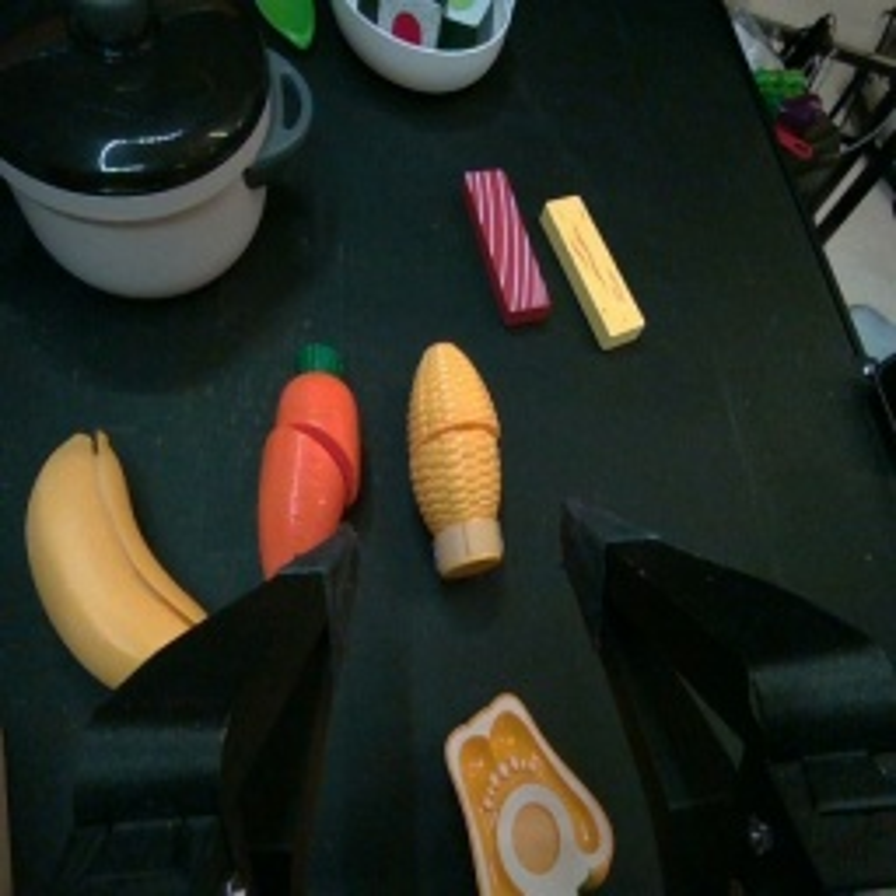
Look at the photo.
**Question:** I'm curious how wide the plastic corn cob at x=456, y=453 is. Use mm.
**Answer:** 35 mm

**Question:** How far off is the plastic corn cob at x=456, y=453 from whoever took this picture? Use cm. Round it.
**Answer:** 21 cm

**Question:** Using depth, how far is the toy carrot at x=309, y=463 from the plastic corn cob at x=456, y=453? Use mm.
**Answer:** 56 mm

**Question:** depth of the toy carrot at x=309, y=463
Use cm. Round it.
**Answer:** 20 cm

